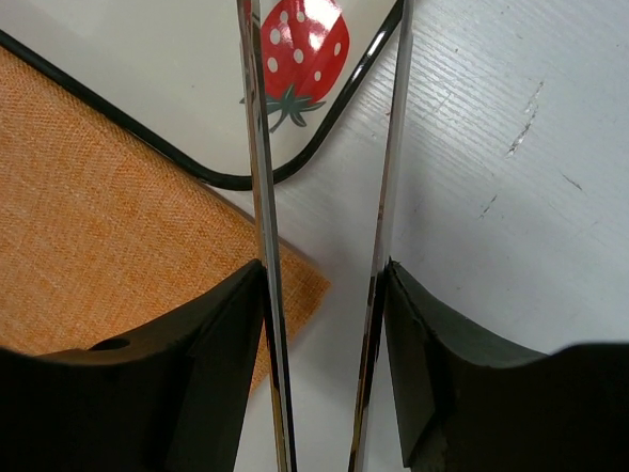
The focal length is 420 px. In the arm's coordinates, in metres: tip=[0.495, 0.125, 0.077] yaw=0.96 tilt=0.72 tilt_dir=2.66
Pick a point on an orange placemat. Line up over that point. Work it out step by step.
Orange placemat: at (112, 237)
Where the gripper would land: (343, 235)
Error right in the picture ~ -0.117 m
Error up in the picture ~ -0.002 m
Picture right, in the arm's axes = (cos(yaw), sin(yaw)) = (cos(0.96), sin(0.96)) = (0.574, 0.819)
Picture up, in the arm's axes = (-sin(yaw), cos(yaw)) = (-0.819, 0.574)
Move = error right * picture right + error up * picture up = -0.117 * (0.574, 0.819) + (-0.002) * (-0.819, 0.574) = (-0.066, -0.097) m
New position = tip + move = (0.495, 0.125) + (-0.066, -0.097) = (0.429, 0.028) m
Length of the move = sqrt((-0.066)**2 + (-0.097)**2) = 0.117 m
Lined up already (within 0.02 m)? 0.117 >= 0.02, so no
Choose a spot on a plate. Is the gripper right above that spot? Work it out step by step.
Plate: at (139, 37)
Where the gripper would land: (343, 235)
Error right in the picture ~ -0.098 m
Error up in the picture ~ 0.095 m
Picture right, in the arm's axes = (cos(yaw), sin(yaw)) = (cos(0.96), sin(0.96)) = (0.574, 0.819)
Picture up, in the arm's axes = (-sin(yaw), cos(yaw)) = (-0.819, 0.574)
Move = error right * picture right + error up * picture up = -0.098 * (0.574, 0.819) + 0.095 * (-0.819, 0.574) = (-0.134, -0.026) m
New position = tip + move = (0.495, 0.125) + (-0.134, -0.026) = (0.361, 0.099) m
Length of the move = sqrt((-0.134)**2 + (-0.026)**2) = 0.136 m
Lined up (within 0.02 m)? 0.136 >= 0.02, so no
